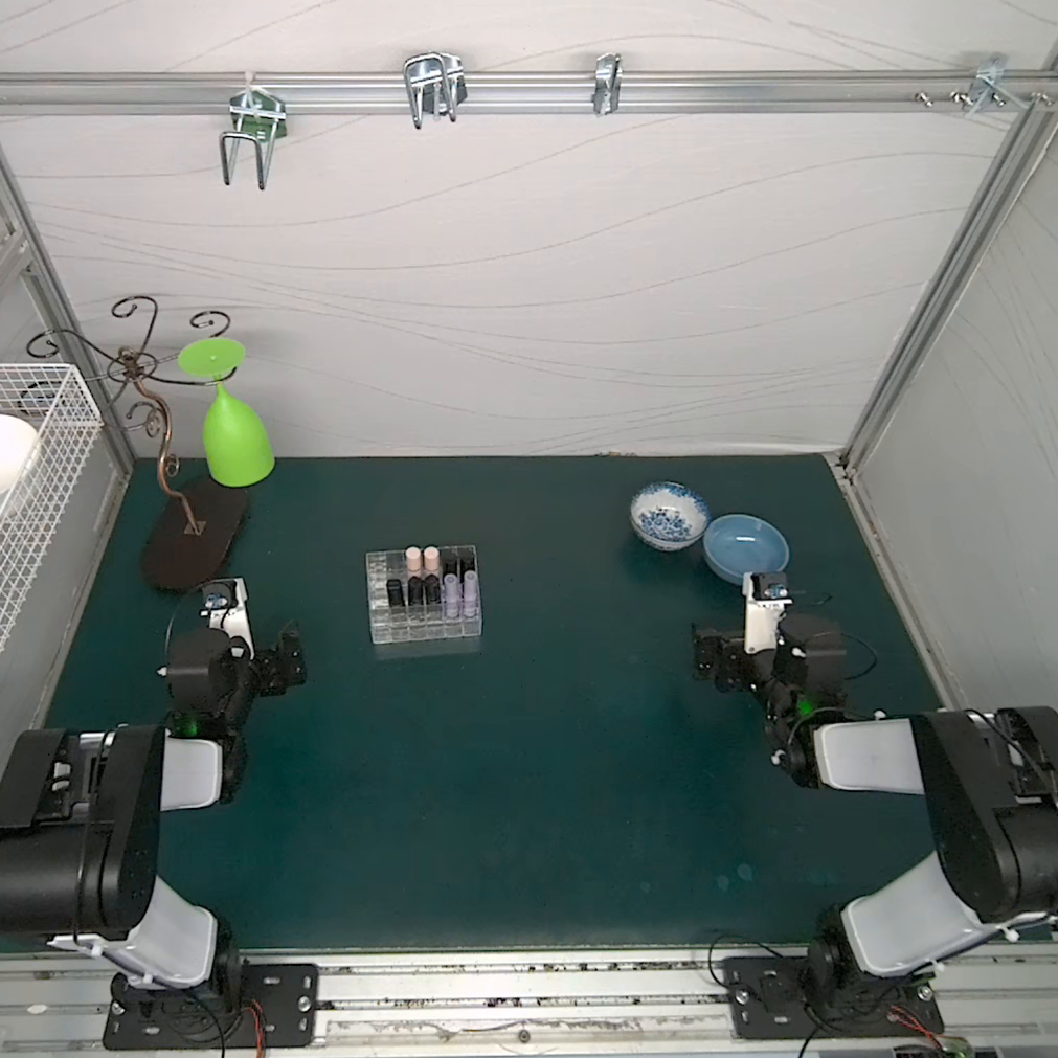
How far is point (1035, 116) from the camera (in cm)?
85.9
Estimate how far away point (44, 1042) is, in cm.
73.8
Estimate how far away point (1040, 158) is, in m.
0.89
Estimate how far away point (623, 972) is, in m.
0.78
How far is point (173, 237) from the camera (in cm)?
97.4
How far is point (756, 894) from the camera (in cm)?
82.6
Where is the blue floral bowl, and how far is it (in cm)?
(667, 515), 114.4 cm
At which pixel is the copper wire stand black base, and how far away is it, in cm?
(183, 550), 110.4 cm
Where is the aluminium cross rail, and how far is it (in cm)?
(488, 91), 80.7 cm
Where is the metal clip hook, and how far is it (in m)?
(605, 95), 0.799 m
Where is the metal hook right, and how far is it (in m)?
(988, 86), 0.787 m
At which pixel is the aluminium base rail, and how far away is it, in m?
(377, 1005), 0.758 m
